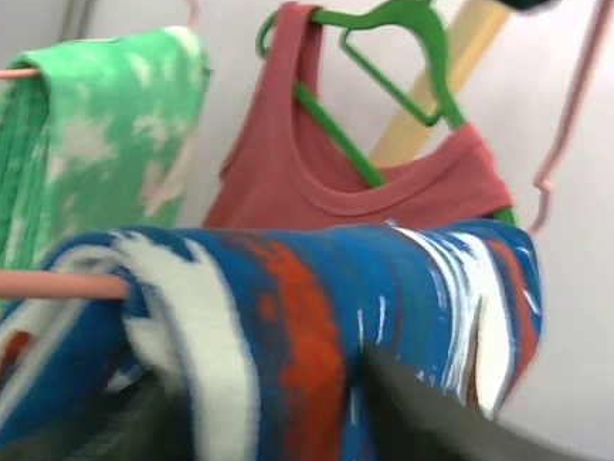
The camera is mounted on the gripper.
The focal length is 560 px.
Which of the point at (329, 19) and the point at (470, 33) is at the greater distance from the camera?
The point at (329, 19)
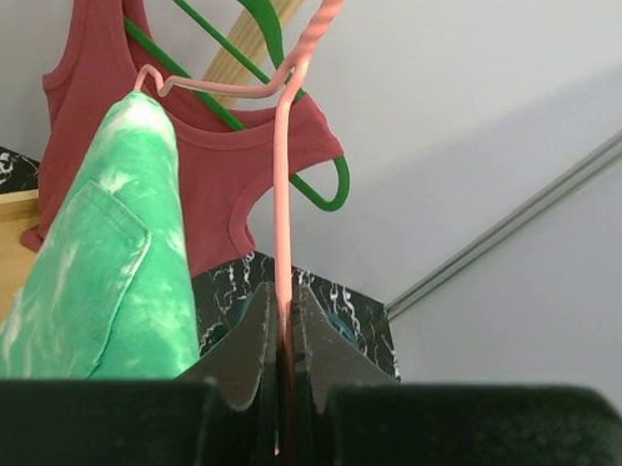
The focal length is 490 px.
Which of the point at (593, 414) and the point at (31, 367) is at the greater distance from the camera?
The point at (31, 367)
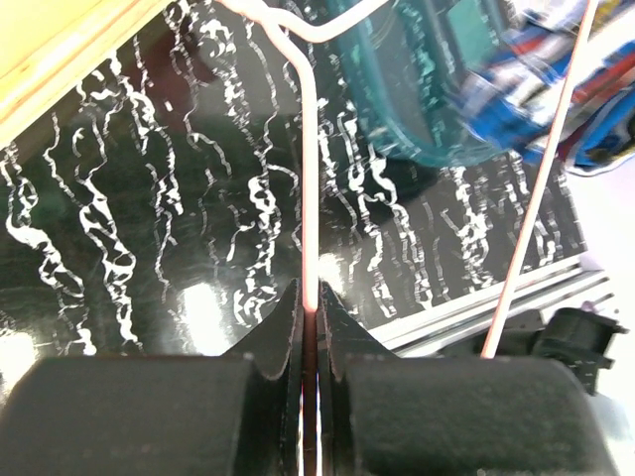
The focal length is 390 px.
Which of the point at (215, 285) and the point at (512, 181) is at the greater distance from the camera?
The point at (512, 181)
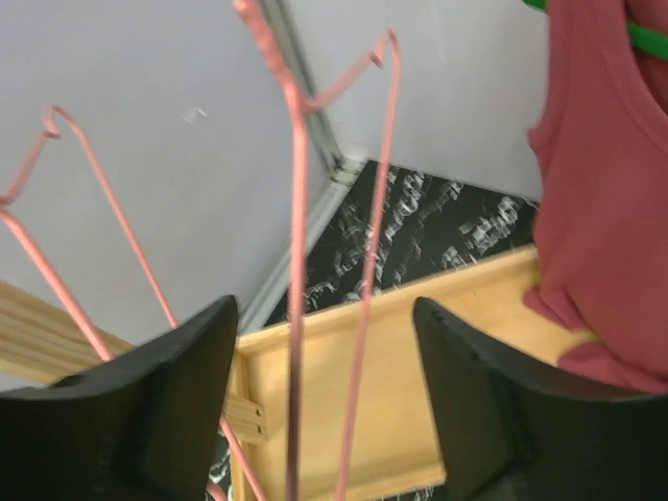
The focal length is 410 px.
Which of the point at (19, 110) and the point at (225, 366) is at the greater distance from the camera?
The point at (19, 110)
